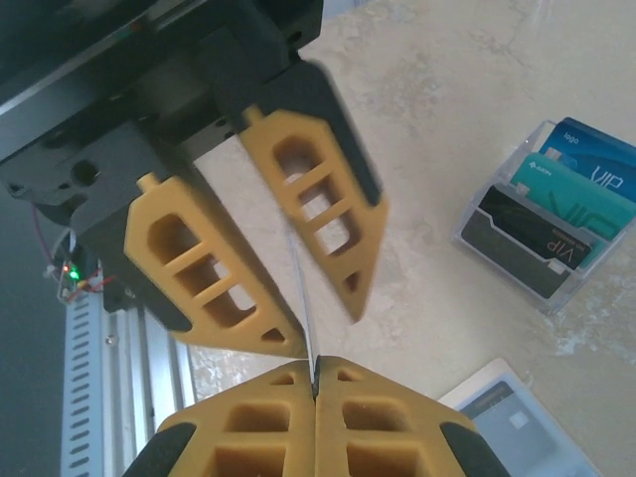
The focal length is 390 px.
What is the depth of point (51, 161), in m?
0.092
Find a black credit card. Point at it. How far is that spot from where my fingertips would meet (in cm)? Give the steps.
Where the fingertips would meet: at (318, 377), depth ≈ 9.4 cm
Black credit card: at (551, 240), depth ≈ 30.2 cm
Forward = object depth − fingertip depth = 30.2 − 9.4 = 20.8 cm
Right of the fingertips ≈ 18.2 cm
Down from the fingertips ≈ -3.0 cm
Total distance = √(forward² + right² + down²) = √(20.8² + 18.2² + (-3.0)²) = 27.8 cm
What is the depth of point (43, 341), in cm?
41.0
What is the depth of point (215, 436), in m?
0.060
